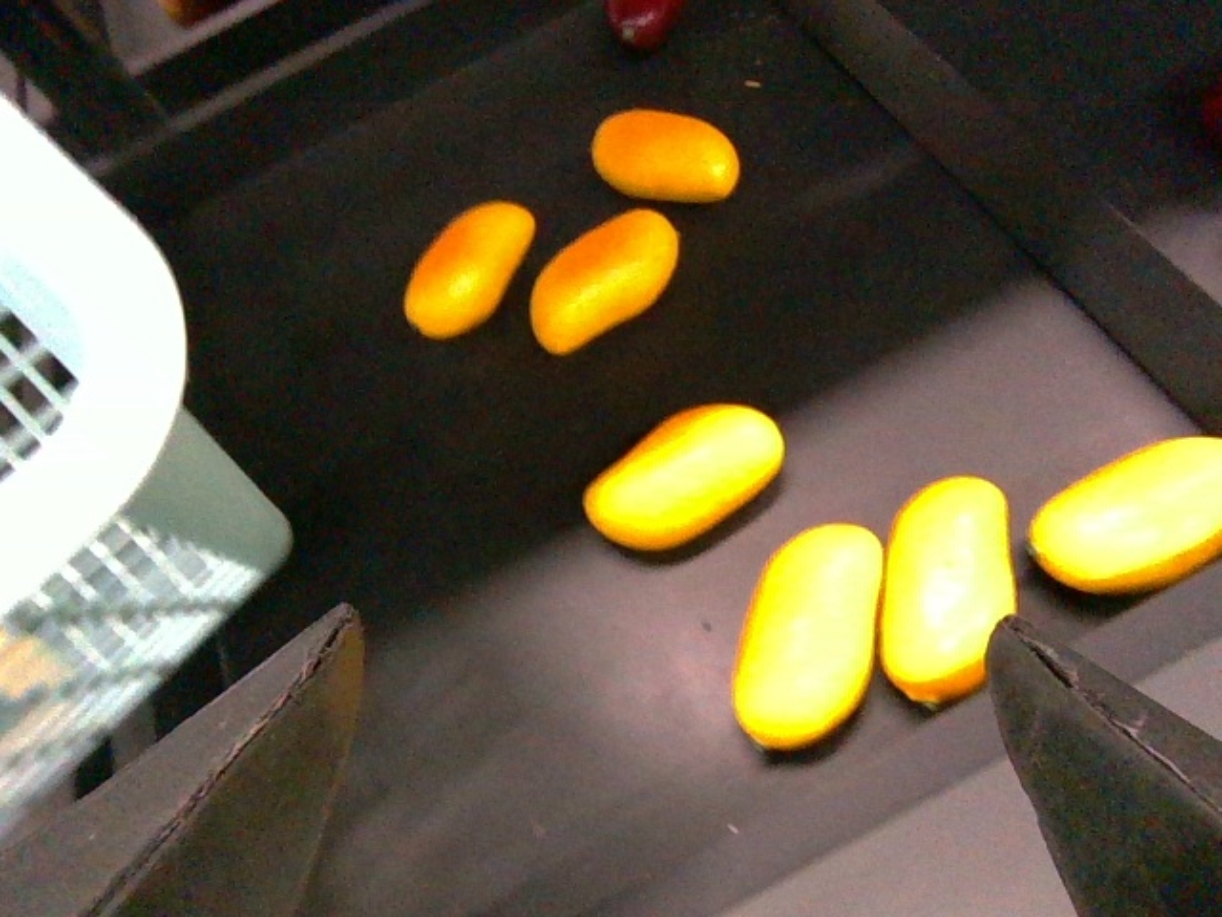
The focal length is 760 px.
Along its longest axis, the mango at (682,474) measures 10.6 cm.
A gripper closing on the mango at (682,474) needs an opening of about 6.3 cm.
